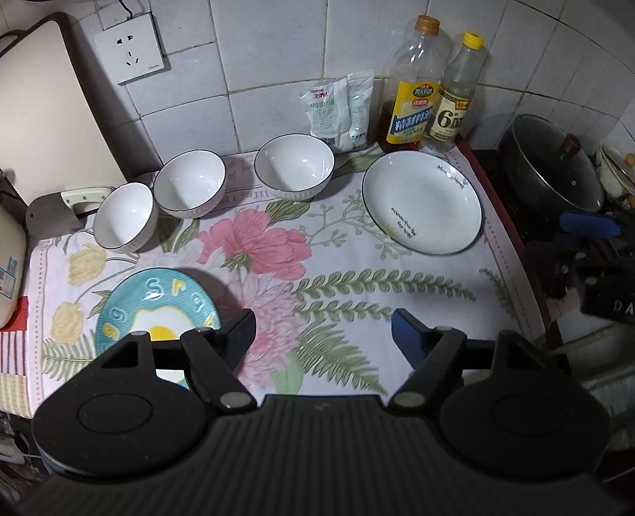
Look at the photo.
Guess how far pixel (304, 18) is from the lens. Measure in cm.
Around 31.0 centimetres.
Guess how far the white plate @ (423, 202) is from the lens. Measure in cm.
Around 46.6 centimetres.
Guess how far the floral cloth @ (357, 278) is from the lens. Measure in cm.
Around 40.6 centimetres.
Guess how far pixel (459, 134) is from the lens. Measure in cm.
Around 55.1 centimetres.
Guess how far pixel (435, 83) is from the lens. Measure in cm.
Around 38.3 centimetres.
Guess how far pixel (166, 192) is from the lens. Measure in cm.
Around 41.7 centimetres.
